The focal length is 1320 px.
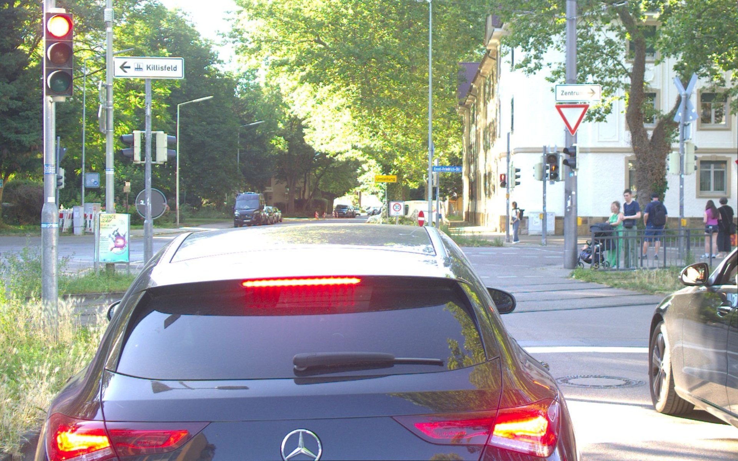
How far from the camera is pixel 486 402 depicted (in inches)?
148

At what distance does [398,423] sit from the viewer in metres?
3.53

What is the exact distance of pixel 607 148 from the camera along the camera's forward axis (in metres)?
58.1

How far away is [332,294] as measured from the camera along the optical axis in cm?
399

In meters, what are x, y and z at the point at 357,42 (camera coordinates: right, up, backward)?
(-0.45, 8.86, -63.79)

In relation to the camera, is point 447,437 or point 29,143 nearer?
point 447,437

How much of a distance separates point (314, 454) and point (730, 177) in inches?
2261

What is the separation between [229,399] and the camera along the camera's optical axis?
12.3ft

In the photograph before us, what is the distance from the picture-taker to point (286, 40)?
6778 centimetres

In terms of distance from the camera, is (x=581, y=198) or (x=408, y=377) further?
(x=581, y=198)

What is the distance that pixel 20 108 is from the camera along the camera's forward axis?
58.2 metres

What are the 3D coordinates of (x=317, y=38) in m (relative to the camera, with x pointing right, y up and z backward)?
(-2.38, 9.00, -63.52)

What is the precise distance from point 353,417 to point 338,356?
0.26 m

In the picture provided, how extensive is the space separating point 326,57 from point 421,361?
5887cm

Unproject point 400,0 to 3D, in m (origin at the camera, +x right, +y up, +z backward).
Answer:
(1.68, 11.06, -65.03)

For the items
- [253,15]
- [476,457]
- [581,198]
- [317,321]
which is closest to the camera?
[476,457]

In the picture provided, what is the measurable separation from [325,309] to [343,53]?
58.9 metres

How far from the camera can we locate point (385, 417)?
3.60 meters

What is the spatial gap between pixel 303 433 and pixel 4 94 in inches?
2205

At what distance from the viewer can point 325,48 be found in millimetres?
62469

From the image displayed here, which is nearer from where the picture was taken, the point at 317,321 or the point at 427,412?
the point at 427,412

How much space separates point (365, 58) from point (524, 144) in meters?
9.51

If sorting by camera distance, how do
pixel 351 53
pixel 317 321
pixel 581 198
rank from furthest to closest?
pixel 351 53
pixel 581 198
pixel 317 321
